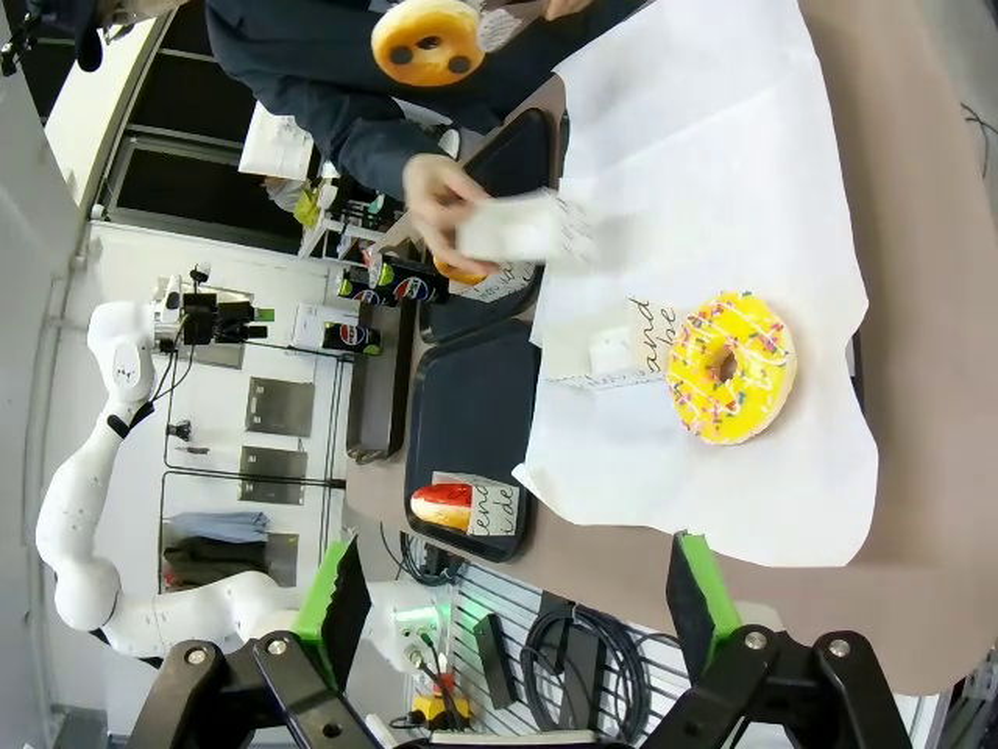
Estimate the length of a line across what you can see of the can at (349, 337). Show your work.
Actual span ~ 9.3 cm
Edges: (325, 334), (379, 342)
Apparent span = sqrt((379 - 325)**2 + (342 - 334)**2) = 55 px
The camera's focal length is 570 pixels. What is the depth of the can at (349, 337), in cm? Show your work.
Depth = focal length * actual span / apparent span = 570 * 9.3 / 55 = 96.4 cm
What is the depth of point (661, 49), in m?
0.38
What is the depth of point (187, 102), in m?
3.36
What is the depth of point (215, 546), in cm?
337.8
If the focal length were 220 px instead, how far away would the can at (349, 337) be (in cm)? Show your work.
Depth = focal length * actual span / apparent span = 220 * 9.3 / 55 = 37.2 cm
